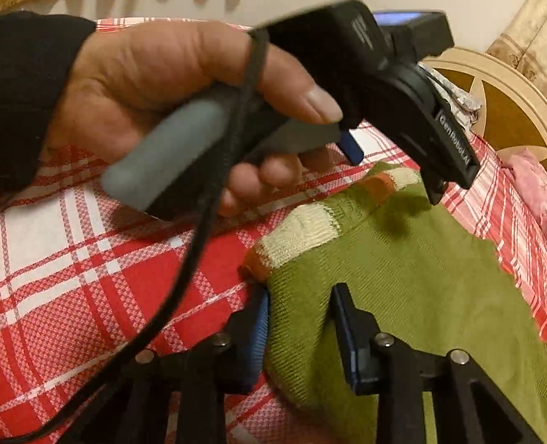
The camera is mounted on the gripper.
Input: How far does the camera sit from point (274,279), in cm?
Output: 11.4 centimetres
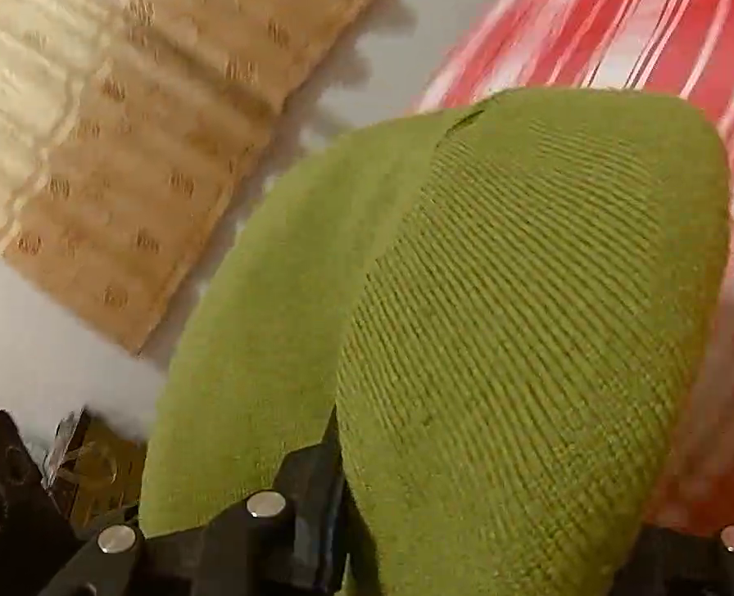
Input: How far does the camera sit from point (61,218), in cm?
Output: 134.2 centimetres
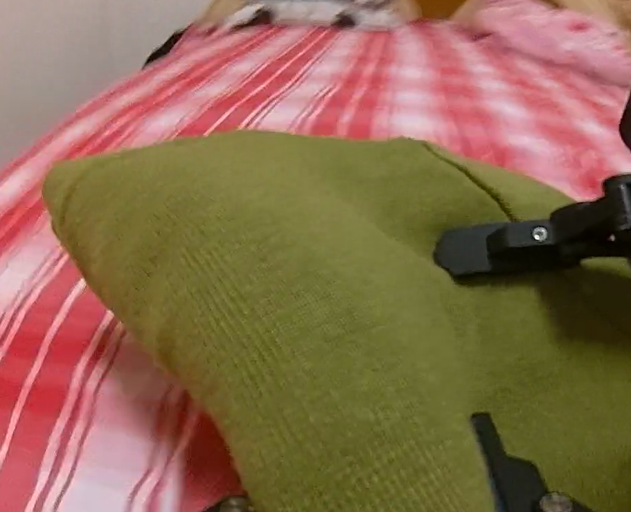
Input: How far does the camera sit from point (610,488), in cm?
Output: 9.1 centimetres
